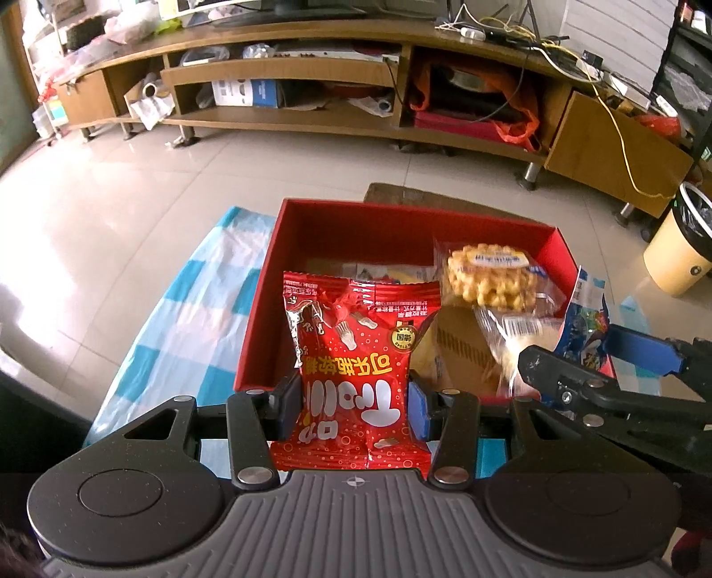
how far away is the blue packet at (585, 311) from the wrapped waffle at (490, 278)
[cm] about 12.4 cm
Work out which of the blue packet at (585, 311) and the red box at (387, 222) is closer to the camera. the blue packet
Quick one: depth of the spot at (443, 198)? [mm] about 442 mm
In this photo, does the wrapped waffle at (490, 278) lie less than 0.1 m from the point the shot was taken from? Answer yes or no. no
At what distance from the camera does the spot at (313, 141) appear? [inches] about 36.7 in
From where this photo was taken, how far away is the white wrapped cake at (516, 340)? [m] about 0.232 m
